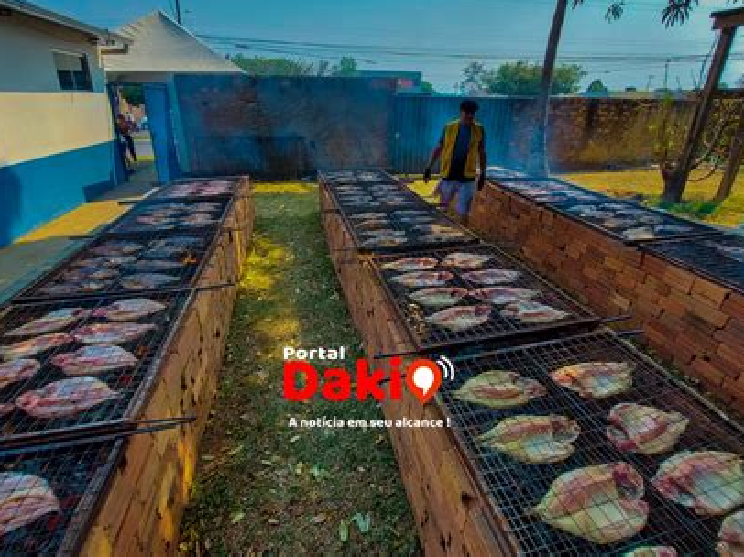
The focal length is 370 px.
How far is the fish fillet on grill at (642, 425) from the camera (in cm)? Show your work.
Opposite edges: (607, 417), (684, 432)
Actual size ≈ 36.0 cm
Size in pixels = √((684 − 607)² + (432 − 417)²) = 78 px
Distance = focal length × actual size / size in pixels = 370 × 36.0 / 78 = 170.8 cm
